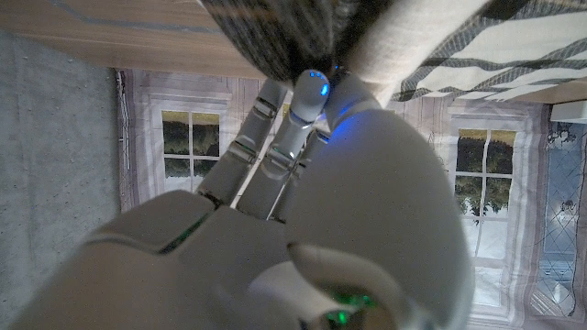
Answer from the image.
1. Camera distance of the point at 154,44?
0.401 metres
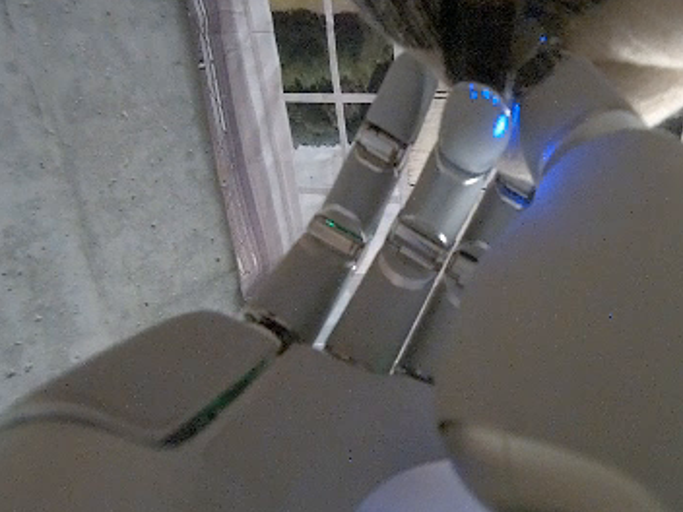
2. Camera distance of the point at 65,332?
0.647 metres
